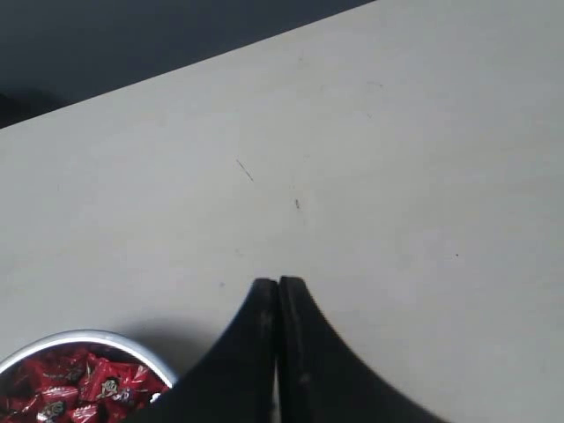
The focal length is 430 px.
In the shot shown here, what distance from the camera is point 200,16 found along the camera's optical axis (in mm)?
686

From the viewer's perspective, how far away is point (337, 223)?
310mm

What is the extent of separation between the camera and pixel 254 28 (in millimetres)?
712

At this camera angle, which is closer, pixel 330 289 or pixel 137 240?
pixel 330 289

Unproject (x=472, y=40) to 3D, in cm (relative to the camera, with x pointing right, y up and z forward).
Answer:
(14.5, 11.6, 33.2)

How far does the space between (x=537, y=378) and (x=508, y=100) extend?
0.588ft

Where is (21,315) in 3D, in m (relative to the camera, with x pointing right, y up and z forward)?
(-0.218, -0.102, 0.368)

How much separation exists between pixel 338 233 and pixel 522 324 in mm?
122

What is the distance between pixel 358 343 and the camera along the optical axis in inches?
10.85

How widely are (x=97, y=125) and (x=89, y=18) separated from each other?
0.352 meters

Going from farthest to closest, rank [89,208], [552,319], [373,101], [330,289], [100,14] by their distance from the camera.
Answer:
1. [100,14]
2. [89,208]
3. [373,101]
4. [330,289]
5. [552,319]

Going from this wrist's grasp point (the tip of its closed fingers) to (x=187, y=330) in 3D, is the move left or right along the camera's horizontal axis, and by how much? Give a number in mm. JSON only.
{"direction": "left", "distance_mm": 67}

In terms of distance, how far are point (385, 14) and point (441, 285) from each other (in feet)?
0.749

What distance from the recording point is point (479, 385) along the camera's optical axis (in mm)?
247

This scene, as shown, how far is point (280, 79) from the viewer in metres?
0.377

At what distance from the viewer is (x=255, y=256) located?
0.321 meters

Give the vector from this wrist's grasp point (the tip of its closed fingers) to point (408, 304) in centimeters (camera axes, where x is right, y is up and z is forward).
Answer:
(8.1, -3.8, 15.5)

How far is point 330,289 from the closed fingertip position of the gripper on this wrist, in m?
0.180

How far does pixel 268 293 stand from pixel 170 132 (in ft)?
1.037

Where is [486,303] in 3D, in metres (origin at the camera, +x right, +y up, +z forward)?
(0.123, -0.066, 0.262)

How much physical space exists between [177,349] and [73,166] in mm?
211

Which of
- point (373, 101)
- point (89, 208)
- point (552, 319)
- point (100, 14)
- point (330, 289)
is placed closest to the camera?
point (552, 319)

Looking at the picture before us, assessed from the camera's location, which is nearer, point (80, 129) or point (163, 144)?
point (163, 144)

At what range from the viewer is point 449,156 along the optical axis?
0.303m

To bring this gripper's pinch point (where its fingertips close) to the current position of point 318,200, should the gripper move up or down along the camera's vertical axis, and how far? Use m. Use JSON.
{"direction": "up", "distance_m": 0.027}

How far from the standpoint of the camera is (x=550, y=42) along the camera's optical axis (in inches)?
12.27

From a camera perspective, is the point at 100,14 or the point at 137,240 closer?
the point at 137,240
